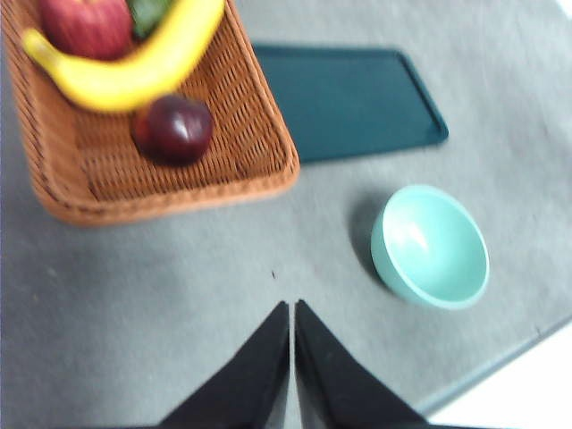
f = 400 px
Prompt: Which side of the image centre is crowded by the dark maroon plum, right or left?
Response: left

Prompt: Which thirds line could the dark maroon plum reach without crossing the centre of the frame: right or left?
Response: left

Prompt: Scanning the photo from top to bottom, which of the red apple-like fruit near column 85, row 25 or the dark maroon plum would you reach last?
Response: the dark maroon plum

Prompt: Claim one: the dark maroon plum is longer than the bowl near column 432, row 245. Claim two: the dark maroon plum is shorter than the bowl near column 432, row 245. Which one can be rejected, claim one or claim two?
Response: claim one

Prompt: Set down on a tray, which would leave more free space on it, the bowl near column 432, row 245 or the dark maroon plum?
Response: the dark maroon plum

